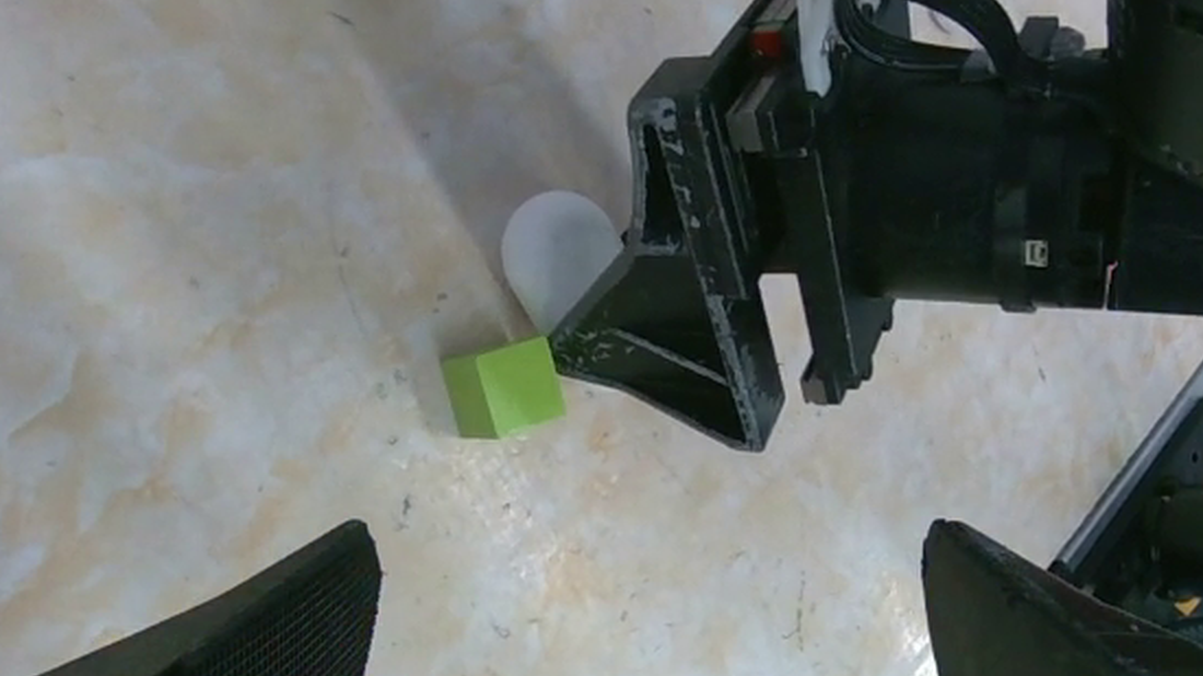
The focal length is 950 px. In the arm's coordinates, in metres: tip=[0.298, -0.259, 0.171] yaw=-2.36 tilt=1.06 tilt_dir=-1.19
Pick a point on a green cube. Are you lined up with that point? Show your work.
Green cube: at (504, 381)
Going straight down, the gripper lands at: (354, 517)
Error right in the image ≈ 0.035 m
Error up in the image ≈ 0.040 m
Image right, in the arm's axes = (cos(yaw), sin(yaw)) = (cos(-2.36), sin(-2.36)) = (-0.710, -0.704)
Image up, in the arm's axes = (-sin(yaw), cos(yaw)) = (0.704, -0.710)
Move = error right × image right + error up × image up = 0.035 × (-0.710, -0.704) + 0.040 × (0.704, -0.710) = (0.003, -0.053) m
New position = tip + move = (0.298, -0.259) + (0.003, -0.053) = (0.301, -0.312) m
Length of the move = √(0.003² + (-0.053)²) = 0.053 m
Lined up (within 0.02 m)? 0.053 ≥ 0.02, so no
